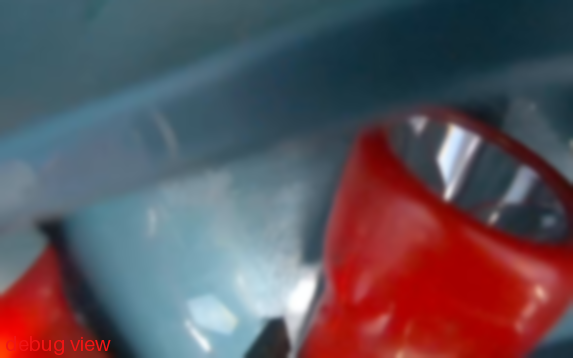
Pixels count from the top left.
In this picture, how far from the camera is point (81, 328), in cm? 13
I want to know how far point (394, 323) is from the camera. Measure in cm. 7
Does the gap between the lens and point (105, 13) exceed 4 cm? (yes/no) Yes
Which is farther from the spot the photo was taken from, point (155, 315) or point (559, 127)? point (155, 315)
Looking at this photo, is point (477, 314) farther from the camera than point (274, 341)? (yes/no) No
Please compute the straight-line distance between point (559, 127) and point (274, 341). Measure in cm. 9
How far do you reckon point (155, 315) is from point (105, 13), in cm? 10
